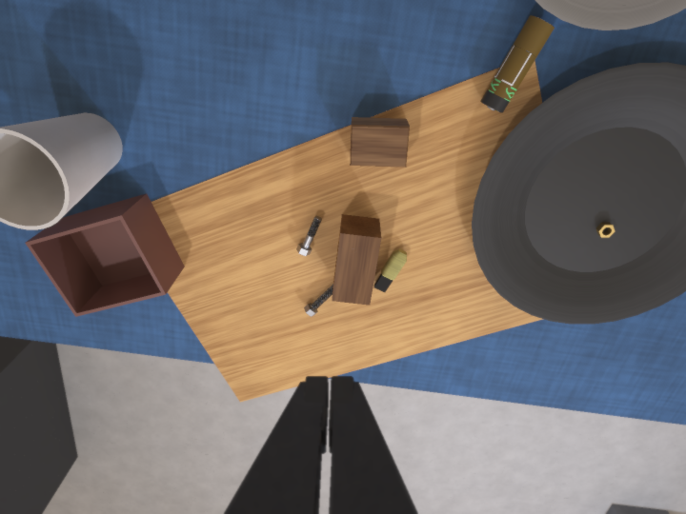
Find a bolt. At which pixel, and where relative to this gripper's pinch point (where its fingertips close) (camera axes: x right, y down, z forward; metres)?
(309, 238), offset (-0.029, -0.051, 0.328)

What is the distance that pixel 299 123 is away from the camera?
0.406 m

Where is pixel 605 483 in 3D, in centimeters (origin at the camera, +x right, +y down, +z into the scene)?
(89.5, 77.2, 157.7)

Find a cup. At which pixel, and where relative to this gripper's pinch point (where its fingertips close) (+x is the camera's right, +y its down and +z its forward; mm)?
(37, 178), offset (-248, -98, 261)

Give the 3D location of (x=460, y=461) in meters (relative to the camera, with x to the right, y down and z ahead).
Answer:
(0.393, 0.683, 1.546)

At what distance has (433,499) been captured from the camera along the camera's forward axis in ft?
5.398

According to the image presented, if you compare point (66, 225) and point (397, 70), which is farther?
point (66, 225)

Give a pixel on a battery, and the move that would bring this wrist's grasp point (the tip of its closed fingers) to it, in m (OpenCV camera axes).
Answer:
(516, 63), offset (0.138, -0.184, 0.239)

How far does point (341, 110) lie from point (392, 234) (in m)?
0.127

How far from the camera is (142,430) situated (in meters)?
1.522

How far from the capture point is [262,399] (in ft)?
4.721

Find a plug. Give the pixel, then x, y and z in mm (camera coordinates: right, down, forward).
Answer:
(391, 269), at (48, 13, 458)

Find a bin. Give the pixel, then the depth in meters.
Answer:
(109, 256), 0.471 meters

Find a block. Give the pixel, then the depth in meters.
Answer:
[379, 142], 0.379 meters

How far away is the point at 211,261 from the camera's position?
1.554 feet

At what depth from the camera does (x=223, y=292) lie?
491 mm

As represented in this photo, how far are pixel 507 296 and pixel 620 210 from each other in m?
0.129

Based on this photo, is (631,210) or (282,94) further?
(631,210)

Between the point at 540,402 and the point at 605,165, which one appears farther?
the point at 540,402

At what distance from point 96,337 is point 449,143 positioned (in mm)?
437

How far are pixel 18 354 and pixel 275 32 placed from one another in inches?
47.41

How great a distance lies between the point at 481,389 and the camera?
1.794 ft

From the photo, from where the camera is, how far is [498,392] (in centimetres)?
54.8
